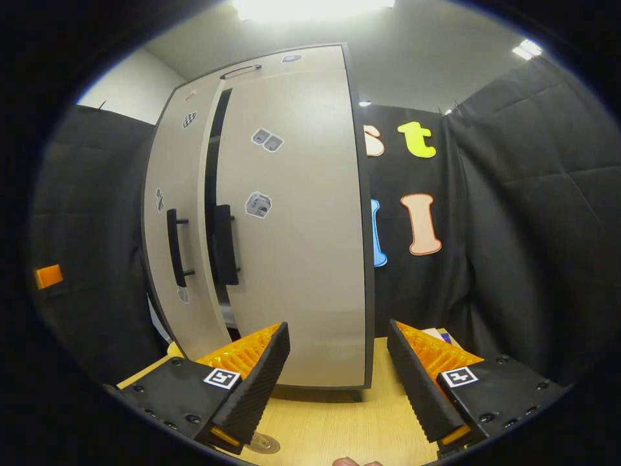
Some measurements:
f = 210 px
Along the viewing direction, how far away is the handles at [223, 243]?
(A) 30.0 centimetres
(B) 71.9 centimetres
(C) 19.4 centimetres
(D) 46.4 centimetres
(A) 30.0 centimetres
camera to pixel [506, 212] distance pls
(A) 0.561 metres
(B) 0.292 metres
(A) 0.561 metres
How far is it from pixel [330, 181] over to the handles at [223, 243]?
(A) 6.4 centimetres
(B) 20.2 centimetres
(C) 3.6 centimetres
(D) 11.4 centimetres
(B) 20.2 centimetres
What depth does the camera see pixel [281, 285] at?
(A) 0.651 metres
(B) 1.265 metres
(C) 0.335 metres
(C) 0.335 metres
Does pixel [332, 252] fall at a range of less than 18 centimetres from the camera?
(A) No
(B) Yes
(A) No
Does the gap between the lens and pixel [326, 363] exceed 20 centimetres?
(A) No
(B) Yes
(B) Yes
